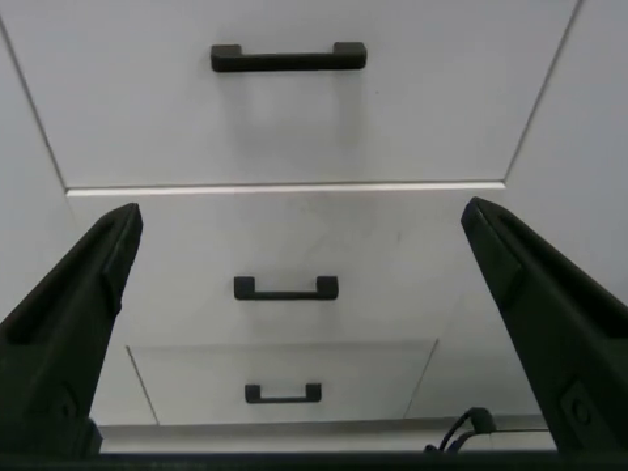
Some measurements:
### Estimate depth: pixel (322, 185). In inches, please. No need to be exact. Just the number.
14

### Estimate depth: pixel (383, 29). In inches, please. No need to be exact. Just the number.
11

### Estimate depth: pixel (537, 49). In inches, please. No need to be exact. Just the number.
12

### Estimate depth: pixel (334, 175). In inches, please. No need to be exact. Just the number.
14

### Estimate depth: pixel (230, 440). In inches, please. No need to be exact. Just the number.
26

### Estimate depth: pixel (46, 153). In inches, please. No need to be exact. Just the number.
12

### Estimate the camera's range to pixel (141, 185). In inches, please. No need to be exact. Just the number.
13

